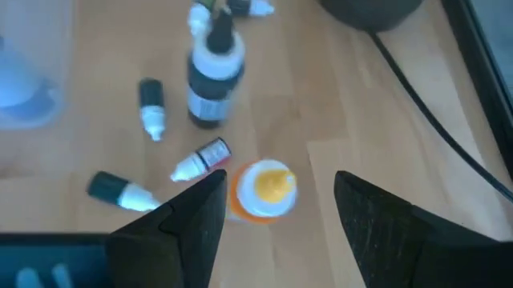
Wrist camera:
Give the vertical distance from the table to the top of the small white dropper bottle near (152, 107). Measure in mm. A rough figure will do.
17mm
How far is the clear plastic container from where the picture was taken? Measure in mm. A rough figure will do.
208mm
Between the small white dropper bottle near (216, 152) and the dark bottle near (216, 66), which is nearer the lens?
the dark bottle
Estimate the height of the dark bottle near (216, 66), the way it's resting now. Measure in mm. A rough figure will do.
109mm
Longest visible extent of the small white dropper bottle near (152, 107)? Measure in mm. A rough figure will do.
49mm
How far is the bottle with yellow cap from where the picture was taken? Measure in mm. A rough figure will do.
116mm
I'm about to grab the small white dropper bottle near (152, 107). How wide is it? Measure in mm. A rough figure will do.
18mm
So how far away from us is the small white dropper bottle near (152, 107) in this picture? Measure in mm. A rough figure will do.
199mm
